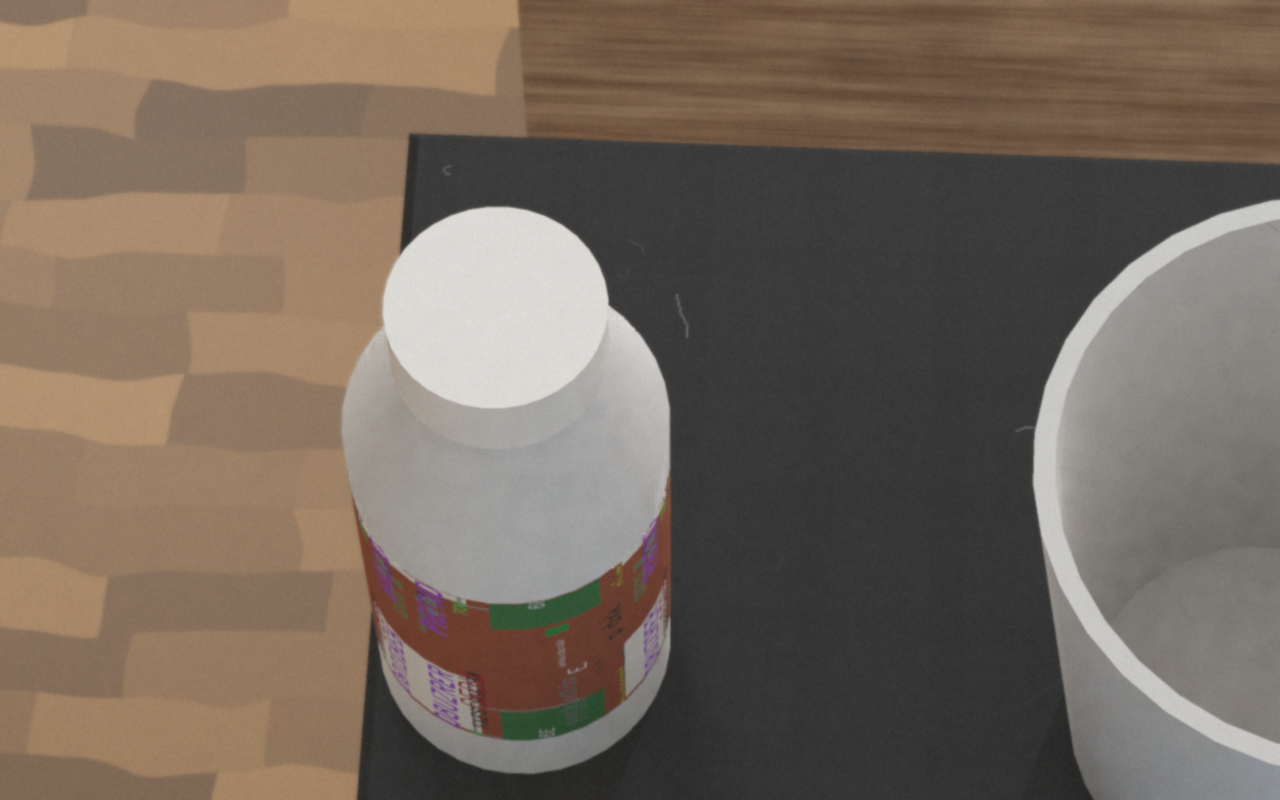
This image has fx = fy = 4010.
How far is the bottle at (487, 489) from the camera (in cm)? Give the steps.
Physical size ≈ 4.5 cm
Endpoints: (351, 491), (669, 488)
Size in pixels = sqrt((669 - 351)^2 + (491 - 488)^2) = 318 px
Depth = focal length * physical size / size in pixels = 4010 * 4.5 / 318 = 56.7 cm
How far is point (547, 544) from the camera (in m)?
0.554
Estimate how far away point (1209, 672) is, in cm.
63.2
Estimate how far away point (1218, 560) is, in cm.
64.0
